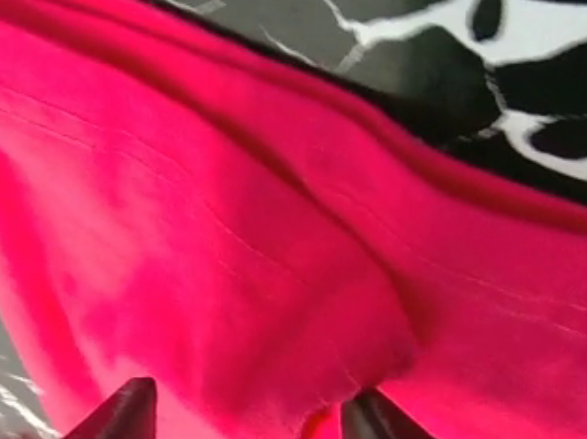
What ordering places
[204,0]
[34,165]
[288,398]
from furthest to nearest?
[34,165] → [288,398] → [204,0]

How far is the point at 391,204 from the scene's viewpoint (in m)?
0.12

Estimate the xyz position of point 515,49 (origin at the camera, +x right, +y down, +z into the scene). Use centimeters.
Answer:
(2.8, -2.1, 9.8)

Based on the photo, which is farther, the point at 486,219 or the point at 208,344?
the point at 208,344

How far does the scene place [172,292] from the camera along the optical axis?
0.550 ft

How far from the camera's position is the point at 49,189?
0.18 metres

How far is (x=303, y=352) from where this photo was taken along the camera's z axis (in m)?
0.14

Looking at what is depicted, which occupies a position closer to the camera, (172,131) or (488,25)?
(488,25)

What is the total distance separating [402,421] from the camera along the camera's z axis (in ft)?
0.38

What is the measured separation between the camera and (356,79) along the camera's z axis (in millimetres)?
116

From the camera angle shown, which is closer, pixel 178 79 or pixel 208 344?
pixel 178 79

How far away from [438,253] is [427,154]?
1.7cm

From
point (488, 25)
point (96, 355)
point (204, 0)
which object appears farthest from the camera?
point (96, 355)

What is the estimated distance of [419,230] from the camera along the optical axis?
12.0cm

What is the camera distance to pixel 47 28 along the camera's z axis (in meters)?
0.14

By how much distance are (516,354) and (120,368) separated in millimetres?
120

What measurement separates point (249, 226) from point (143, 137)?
1.11 inches

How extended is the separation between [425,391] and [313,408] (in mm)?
22

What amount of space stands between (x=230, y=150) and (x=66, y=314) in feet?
0.36

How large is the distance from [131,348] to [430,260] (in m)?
0.10

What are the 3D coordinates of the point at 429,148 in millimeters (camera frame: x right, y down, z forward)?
(20, -10, 113)

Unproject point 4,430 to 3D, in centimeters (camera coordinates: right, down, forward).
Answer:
(-17.2, 12.5, 41.5)

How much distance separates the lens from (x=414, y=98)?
0.365ft
